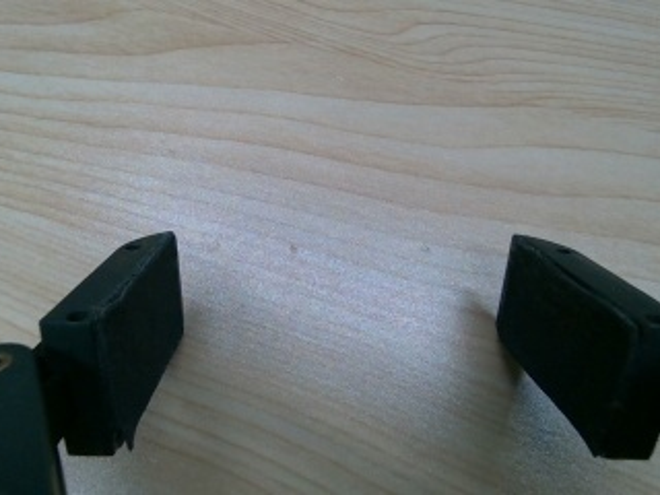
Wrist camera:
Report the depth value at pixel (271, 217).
Approx. 11.5 cm.

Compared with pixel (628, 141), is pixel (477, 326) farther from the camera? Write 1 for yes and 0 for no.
0

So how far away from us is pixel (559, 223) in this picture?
Approx. 11.9 cm.

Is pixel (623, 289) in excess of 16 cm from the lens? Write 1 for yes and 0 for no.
0

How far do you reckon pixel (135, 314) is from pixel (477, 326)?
Approx. 7.5 cm.

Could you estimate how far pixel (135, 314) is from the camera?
Approx. 6.4 cm.

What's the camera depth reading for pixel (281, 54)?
Approx. 14.5 cm.

